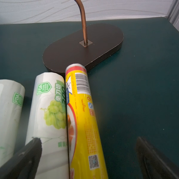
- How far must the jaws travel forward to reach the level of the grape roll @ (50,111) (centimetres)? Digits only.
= 4
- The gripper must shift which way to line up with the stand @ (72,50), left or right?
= left
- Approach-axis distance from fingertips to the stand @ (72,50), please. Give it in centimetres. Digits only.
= 20
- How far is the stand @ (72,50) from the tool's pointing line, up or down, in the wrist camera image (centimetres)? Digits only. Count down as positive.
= -5
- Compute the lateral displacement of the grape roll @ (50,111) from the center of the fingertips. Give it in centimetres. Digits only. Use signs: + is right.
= -5
